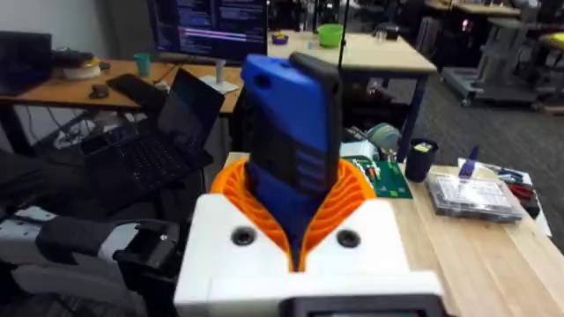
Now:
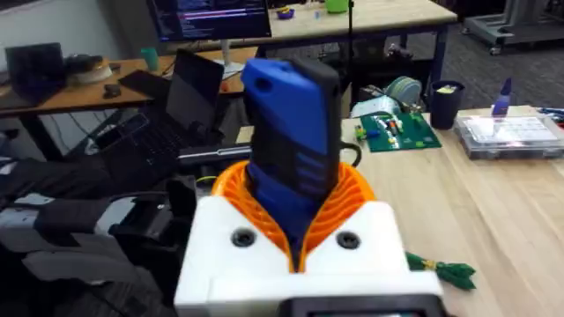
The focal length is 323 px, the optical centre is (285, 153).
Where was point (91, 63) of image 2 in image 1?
[80, 60]
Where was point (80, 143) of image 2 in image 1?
[50, 135]
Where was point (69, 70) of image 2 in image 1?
[56, 62]
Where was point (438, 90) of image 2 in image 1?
[415, 146]
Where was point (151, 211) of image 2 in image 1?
[153, 241]
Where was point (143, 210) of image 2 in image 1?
[146, 238]
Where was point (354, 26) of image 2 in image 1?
[343, 63]
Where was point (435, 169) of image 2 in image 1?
[405, 219]
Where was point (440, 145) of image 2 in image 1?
[411, 197]
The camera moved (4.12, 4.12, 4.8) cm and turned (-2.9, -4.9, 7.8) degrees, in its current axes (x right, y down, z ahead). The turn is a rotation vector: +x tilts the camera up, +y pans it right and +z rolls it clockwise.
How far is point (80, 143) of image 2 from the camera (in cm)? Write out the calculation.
Match in image 1: (50, 135)
Lens distortion: small
Corrected for the turn = (50, 135) rotated by (2.9, 4.9, -7.8) degrees = (88, 149)
Parallax in x = 88 - 80 = 8 px, too small to triangulate
Depth ≈ 266.5 cm
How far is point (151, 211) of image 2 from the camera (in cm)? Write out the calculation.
Match in image 1: (153, 241)
Lens distortion: small
Corrected for the turn = (153, 241) rotated by (2.9, 4.9, -7.8) degrees = (197, 236)
Parallax in x = 197 - 151 = 46 px
Pixels from centre = 197 - 285 = -88 px
Depth = (focal length * move right - pixels from centre * move ahead) / parallax = (323 * 4.12 - (-88) * 4.8) / 46 = (1330.76 - (-422.4)) / 46 = 1753.16 / 46 = 38.1 cm
